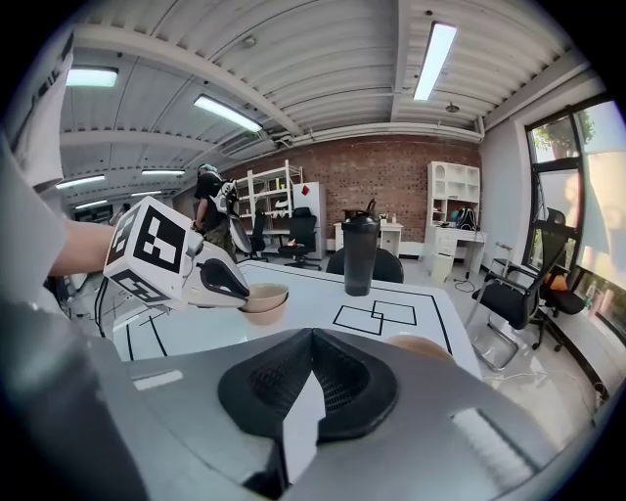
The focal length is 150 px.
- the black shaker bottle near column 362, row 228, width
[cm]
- 7.3 centimeters
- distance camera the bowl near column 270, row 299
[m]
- 0.253 meters
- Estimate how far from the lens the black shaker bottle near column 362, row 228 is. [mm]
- 312 millimeters
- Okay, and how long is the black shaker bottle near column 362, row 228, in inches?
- 8.2 inches
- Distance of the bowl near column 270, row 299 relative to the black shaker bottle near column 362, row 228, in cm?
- 23.7 centimeters
